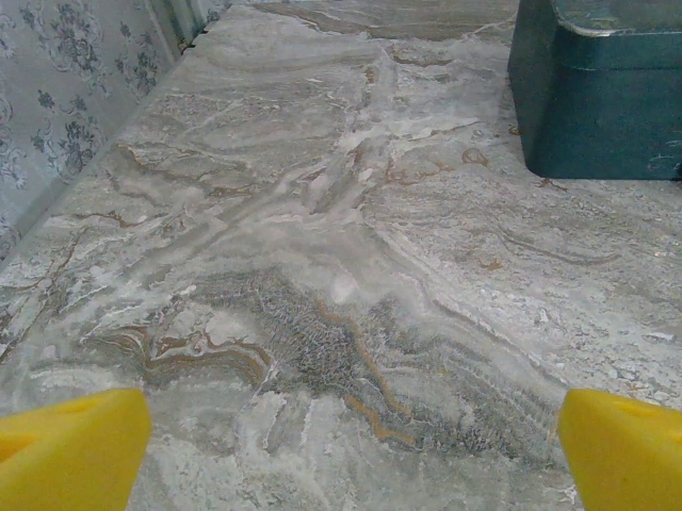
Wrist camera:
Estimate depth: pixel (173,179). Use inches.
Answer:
I'd estimate 9.8 in.
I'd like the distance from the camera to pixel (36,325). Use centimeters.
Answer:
Maybe 19.3 cm.
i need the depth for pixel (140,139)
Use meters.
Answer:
Approximately 0.280 m.
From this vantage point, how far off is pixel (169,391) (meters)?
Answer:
Depth: 0.165 m.
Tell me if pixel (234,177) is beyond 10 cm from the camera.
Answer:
Yes
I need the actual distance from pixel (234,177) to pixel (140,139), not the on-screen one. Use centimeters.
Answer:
Roughly 8.8 cm in a straight line.
